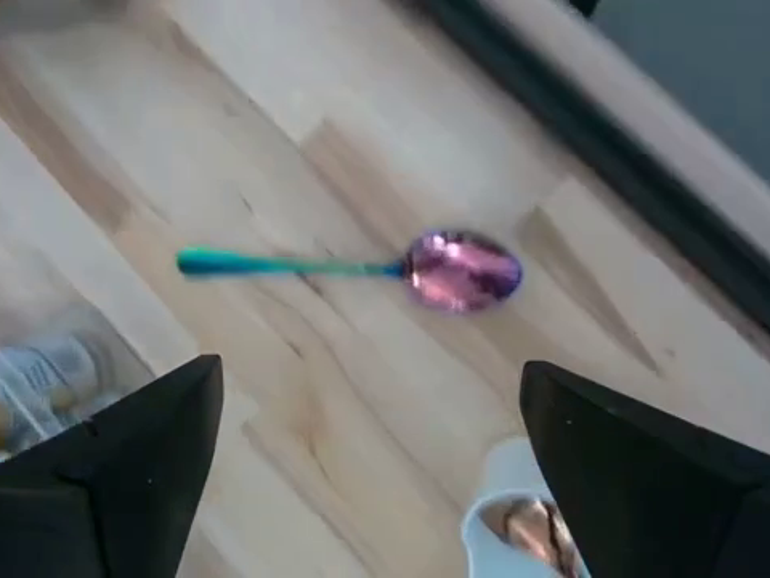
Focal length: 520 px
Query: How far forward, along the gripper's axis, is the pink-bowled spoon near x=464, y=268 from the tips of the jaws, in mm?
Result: Close to 157 millimeters.
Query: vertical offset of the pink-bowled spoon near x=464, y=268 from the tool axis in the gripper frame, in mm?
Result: The gripper should go 27 millimeters down.
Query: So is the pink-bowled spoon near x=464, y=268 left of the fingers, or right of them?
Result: Right!
